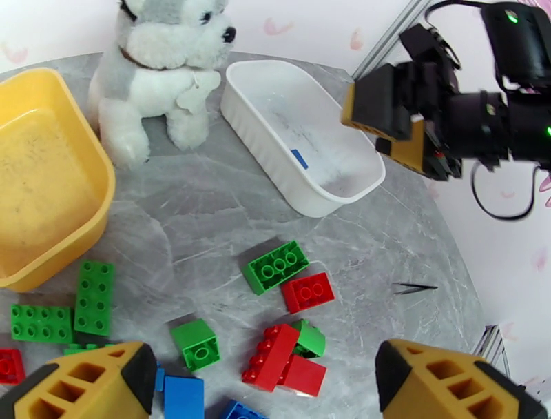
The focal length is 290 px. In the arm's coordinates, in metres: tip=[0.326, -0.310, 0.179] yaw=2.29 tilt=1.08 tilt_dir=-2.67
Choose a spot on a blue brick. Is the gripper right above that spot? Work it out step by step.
Blue brick: pixel (184, 393)
Spot straight below the gripper: (191, 363)
Error right in the picture ≈ -0.008 m
Error up in the picture ≈ -0.027 m
Picture right, in the arm's axes = (cos(yaw), sin(yaw)) = (cos(2.29), sin(2.29)) = (-0.659, 0.752)
Picture up, in the arm's axes = (-sin(yaw), cos(yaw)) = (-0.752, -0.659)
Move = error right × picture right + error up × picture up = -0.008 × (-0.659, 0.752) + (-0.027) × (-0.752, -0.659) = (0.026, 0.012) m
Target = tip + move = (0.326, -0.310) + (0.026, 0.012) = (0.352, -0.298) m
Length of the move = √(0.026² + 0.012²) = 0.029 m
Lined up (within 0.02 m)? 0.029 ≥ 0.02, so no
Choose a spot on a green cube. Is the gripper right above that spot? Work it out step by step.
Green cube: pixel (193, 338)
Spot straight below the gripper: (191, 363)
Error right in the picture ≈ -0.002 m
Error up in the picture ≈ 0.022 m
Picture right, in the arm's axes = (cos(yaw), sin(yaw)) = (cos(2.29), sin(2.29)) = (-0.659, 0.752)
Picture up, in the arm's axes = (-sin(yaw), cos(yaw)) = (-0.752, -0.659)
Move = error right × picture right + error up × picture up = -0.002 × (-0.659, 0.752) + 0.022 × (-0.752, -0.659) = (-0.015, -0.016) m
Target = tip + move = (0.326, -0.310) + (-0.015, -0.016) = (0.311, -0.326) m
Length of the move = √((-0.015)² + (-0.016)²) = 0.022 m
Lined up (within 0.02 m)? 0.022 ≥ 0.02, so no
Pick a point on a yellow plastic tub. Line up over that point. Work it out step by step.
Yellow plastic tub: pixel (56, 167)
Spot straight below the gripper: (191, 363)
Error right in the picture ≈ -0.178 m
Error up in the picture ≈ 0.167 m
Picture right, in the arm's axes = (cos(yaw), sin(yaw)) = (cos(2.29), sin(2.29)) = (-0.659, 0.752)
Picture up, in the arm's axes = (-sin(yaw), cos(yaw)) = (-0.752, -0.659)
Move = error right × picture right + error up × picture up = -0.178 × (-0.659, 0.752) + 0.167 × (-0.752, -0.659) = (-0.008, -0.244) m
Target = tip + move = (0.326, -0.310) + (-0.008, -0.244) = (0.318, -0.554) m
Length of the move = √((-0.008)² + (-0.244)²) = 0.244 m
Lined up already (within 0.02 m)? 0.244 ≥ 0.02, so no
